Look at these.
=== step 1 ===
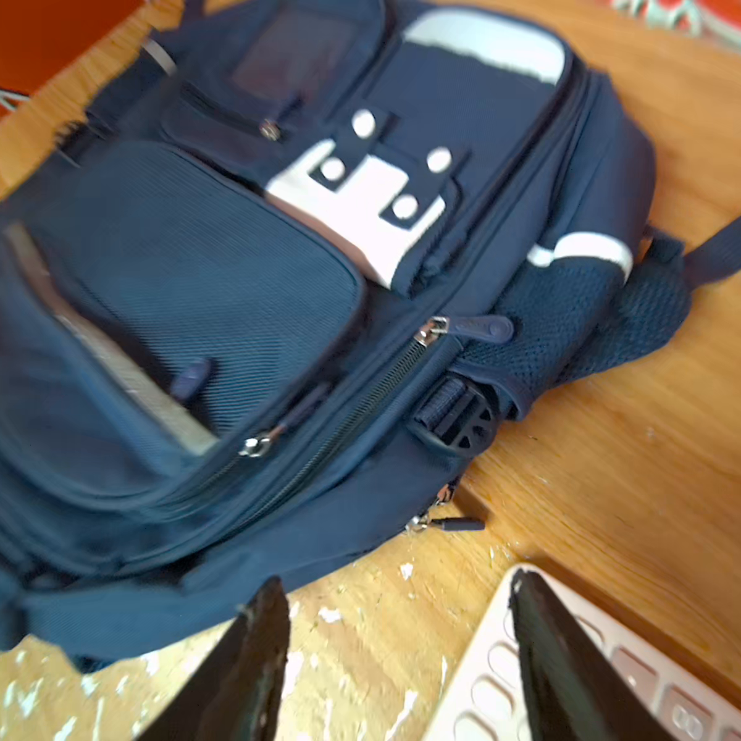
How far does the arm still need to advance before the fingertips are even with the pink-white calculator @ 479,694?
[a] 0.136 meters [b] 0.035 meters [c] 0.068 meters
b
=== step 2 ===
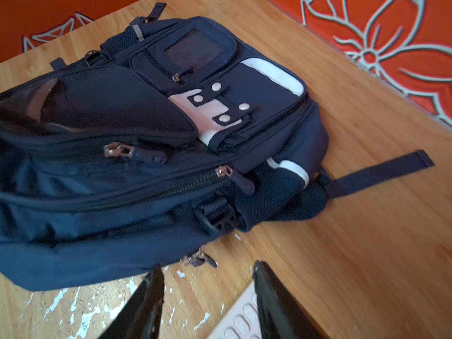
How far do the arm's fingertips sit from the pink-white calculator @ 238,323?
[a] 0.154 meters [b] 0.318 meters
a
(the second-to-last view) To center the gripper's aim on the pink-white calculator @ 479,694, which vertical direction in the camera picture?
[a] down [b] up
a
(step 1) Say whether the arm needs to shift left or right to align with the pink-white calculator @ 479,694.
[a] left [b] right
b
